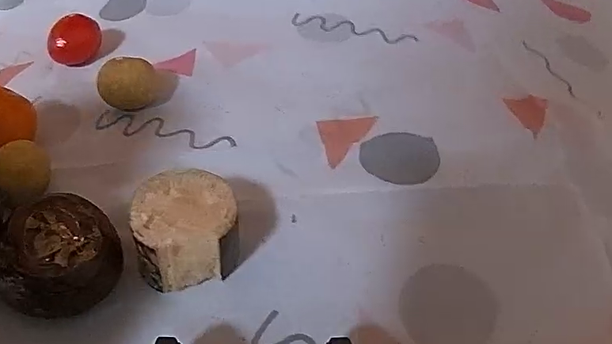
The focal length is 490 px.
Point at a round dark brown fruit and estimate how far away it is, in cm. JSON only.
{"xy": [57, 250], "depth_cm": 13.8}
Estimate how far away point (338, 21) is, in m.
0.241
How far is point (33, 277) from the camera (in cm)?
13.3
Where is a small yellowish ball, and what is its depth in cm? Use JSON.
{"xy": [19, 169], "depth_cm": 16.7}
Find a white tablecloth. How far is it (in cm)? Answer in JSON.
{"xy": [540, 223], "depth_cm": 14.9}
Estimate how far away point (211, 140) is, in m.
0.190
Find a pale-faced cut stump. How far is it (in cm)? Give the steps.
Position in the image: (184, 235)
Endpoints: (172, 170), (199, 284)
Apparent size = √((199 - 172)² + (284 - 170)²) = 117 px
Real size ≈ 3.5 cm
Distance = focal length × real size / apparent size = 490 × 3.5 / 117 = 14.7 cm
